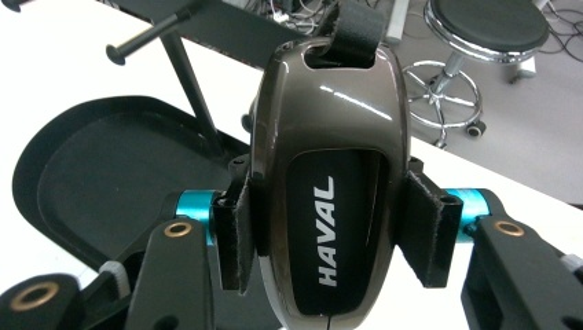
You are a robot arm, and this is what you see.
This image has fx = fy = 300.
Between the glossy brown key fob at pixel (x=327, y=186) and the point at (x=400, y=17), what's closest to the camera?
glossy brown key fob at pixel (x=327, y=186)
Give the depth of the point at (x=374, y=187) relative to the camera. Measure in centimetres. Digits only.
8
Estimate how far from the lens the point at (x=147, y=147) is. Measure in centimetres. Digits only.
31
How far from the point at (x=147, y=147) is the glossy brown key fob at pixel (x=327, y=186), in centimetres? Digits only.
28
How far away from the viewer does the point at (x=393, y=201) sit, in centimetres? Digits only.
8
